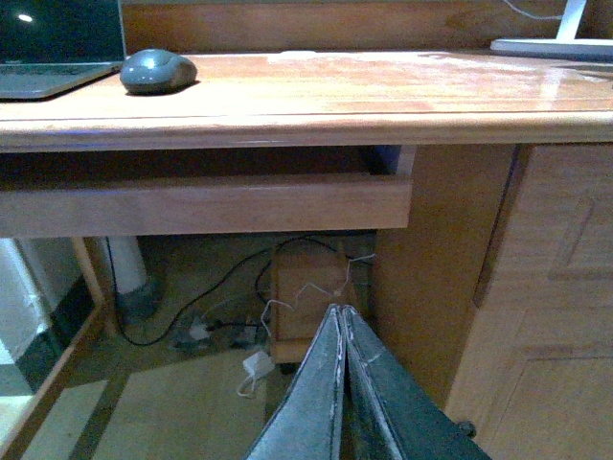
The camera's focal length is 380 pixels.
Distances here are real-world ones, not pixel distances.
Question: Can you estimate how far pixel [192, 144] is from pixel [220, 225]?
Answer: 8.0 centimeters.

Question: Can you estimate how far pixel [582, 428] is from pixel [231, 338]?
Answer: 82.5 centimeters.

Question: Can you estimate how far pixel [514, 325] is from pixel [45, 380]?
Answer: 100.2 centimeters.

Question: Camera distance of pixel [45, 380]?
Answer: 89.4 centimeters.

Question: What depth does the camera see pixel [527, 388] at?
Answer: 52.1 centimeters.

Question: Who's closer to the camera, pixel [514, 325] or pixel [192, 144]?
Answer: Pixel [192, 144].

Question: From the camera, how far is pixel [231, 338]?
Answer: 109.8 centimeters.

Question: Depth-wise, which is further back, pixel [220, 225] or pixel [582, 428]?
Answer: Pixel [582, 428].

